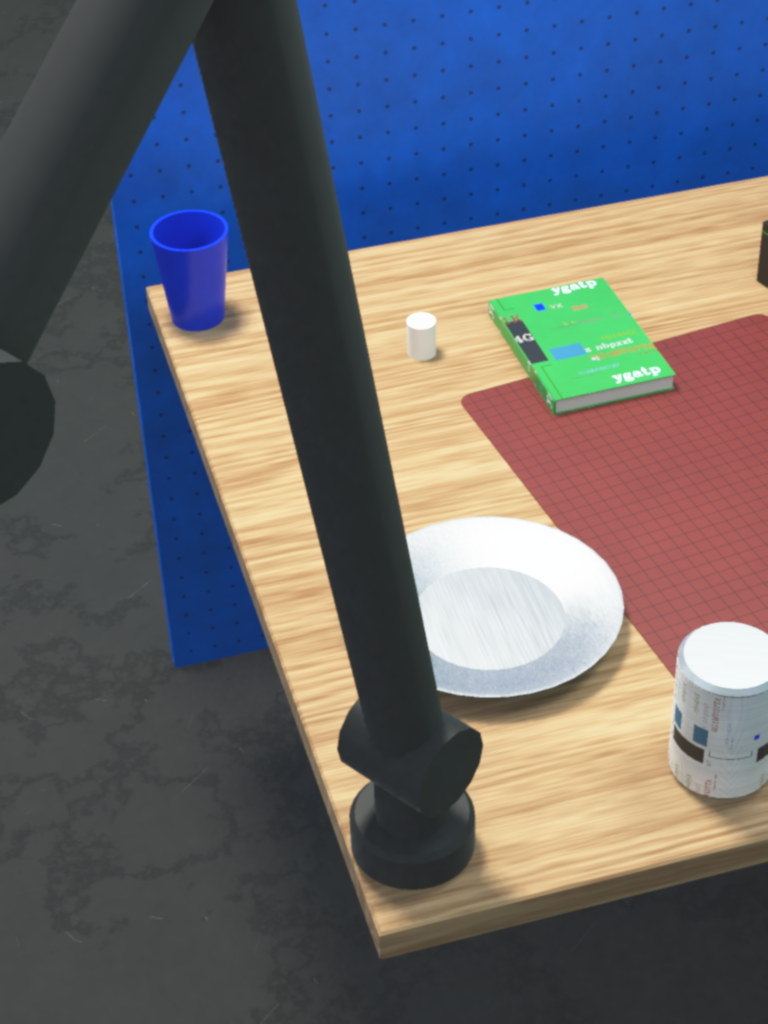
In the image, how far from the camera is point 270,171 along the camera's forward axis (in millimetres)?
931

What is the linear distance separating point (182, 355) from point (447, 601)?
0.43m

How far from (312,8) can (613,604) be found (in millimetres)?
729

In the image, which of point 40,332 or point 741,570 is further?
point 741,570

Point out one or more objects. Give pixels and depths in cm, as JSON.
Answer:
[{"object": "can", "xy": [721, 711], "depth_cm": 133.7}, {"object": "cup", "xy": [192, 266], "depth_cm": 181.5}]

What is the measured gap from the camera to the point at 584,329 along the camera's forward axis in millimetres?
1825

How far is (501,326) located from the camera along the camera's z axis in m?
1.85

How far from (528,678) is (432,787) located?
0.22 metres

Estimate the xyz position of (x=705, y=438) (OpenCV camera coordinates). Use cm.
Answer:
(28.2, -6.4, 171.9)

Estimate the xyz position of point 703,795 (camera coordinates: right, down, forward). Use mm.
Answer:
(227, 202, 1395)

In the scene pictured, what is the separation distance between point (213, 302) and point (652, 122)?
56.4cm

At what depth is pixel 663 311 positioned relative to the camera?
1.88m

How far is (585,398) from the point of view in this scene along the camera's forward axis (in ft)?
5.75

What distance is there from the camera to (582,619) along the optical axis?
1530 mm

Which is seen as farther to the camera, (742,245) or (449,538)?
(742,245)

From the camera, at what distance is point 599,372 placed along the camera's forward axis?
5.812ft

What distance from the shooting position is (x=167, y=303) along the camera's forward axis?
187.2 centimetres

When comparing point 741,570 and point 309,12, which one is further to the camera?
point 309,12
